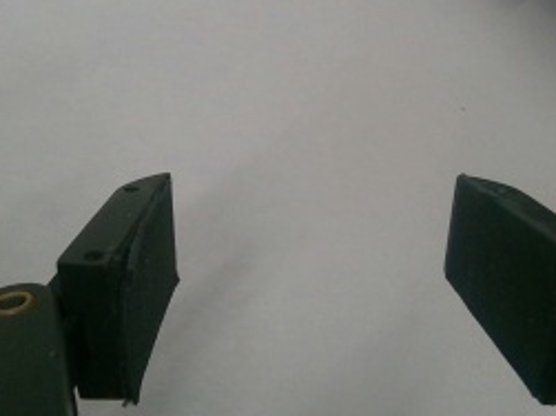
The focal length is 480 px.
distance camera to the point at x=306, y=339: 0.16 m
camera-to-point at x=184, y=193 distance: 0.17 m
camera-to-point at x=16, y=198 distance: 0.14 m
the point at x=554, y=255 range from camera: 0.07 m
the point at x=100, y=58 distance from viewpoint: 0.18 m
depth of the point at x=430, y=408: 0.16 m
